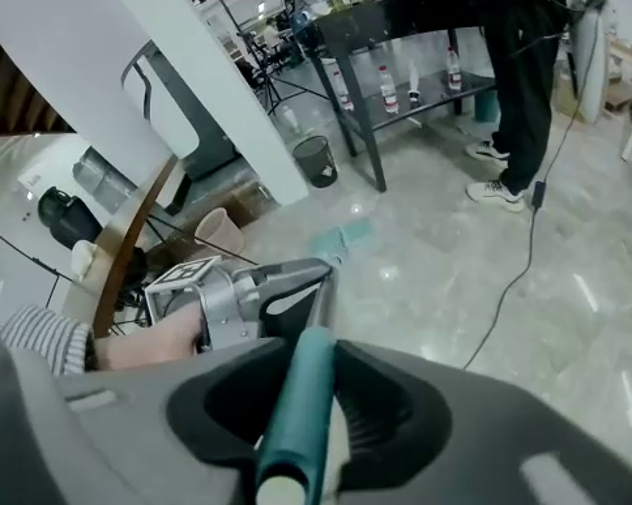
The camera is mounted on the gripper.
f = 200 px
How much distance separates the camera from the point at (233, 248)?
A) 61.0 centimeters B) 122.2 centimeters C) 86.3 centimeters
B) 122.2 centimeters
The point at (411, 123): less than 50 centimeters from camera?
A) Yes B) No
B) No
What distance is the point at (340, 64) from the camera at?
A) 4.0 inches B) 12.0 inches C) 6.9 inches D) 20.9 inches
D) 20.9 inches
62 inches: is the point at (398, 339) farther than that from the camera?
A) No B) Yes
A) No
